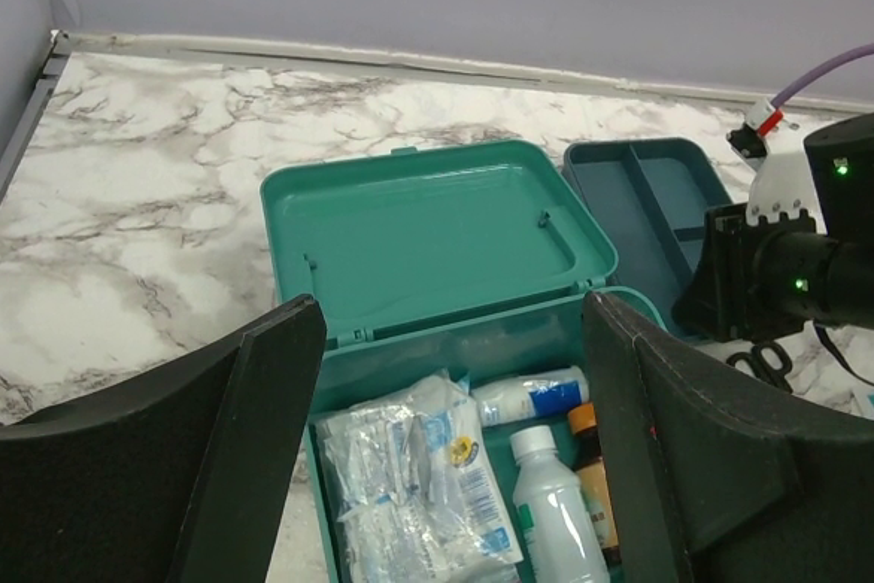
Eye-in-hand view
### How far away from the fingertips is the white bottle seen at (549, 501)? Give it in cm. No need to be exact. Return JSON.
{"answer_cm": 26}

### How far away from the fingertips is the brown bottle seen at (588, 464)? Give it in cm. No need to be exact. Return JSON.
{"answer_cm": 28}

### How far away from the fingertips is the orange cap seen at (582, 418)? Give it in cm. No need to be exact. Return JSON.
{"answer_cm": 29}

